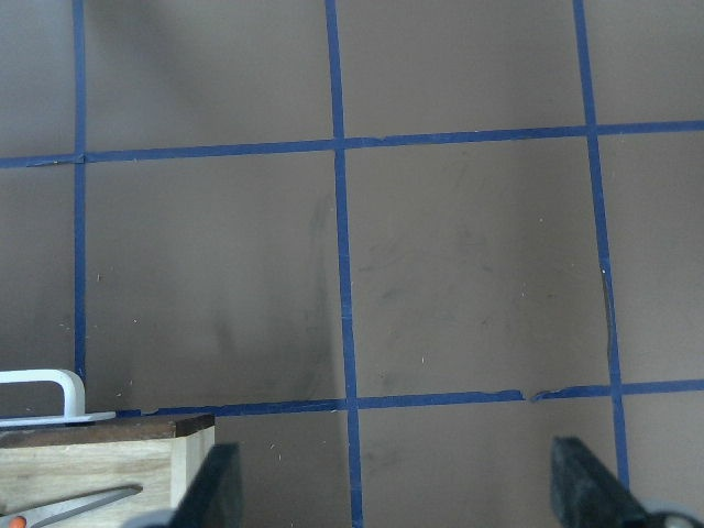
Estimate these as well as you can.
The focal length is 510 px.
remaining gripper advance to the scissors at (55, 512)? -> Estimated 16.4 centimetres.
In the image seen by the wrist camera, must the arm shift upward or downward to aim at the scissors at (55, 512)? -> Down.
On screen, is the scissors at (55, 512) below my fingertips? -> Yes.
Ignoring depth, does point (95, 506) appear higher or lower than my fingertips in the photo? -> Point (95, 506) is lower in the photo.
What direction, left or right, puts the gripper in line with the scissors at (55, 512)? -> Should be left.
